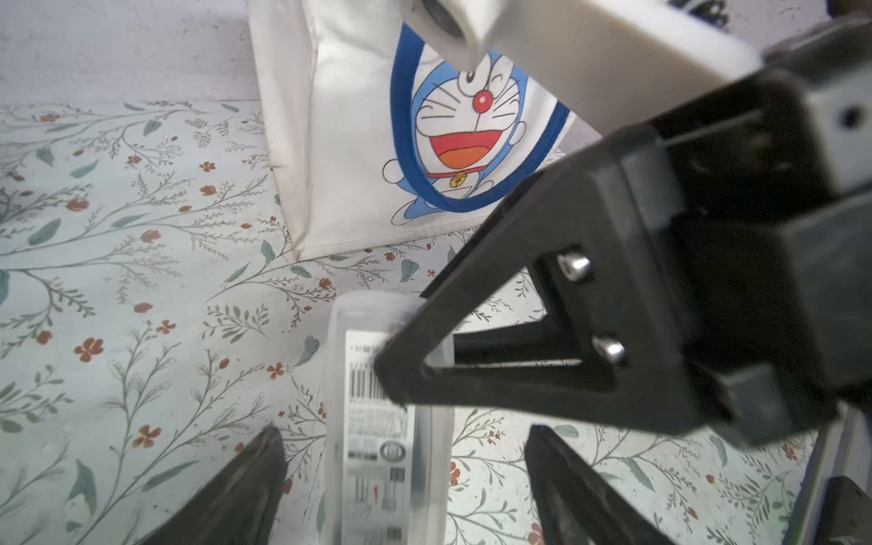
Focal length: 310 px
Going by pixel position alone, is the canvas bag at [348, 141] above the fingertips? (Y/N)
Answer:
Y
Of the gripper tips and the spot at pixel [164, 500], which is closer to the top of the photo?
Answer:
the gripper tips
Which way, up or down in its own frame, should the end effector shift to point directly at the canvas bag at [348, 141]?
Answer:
up
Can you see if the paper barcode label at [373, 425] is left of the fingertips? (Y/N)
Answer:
Y
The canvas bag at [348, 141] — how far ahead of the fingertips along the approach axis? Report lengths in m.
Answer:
0.188 m
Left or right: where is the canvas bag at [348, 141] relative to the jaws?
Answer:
left
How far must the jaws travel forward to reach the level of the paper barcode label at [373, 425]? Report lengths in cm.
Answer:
0.9 cm
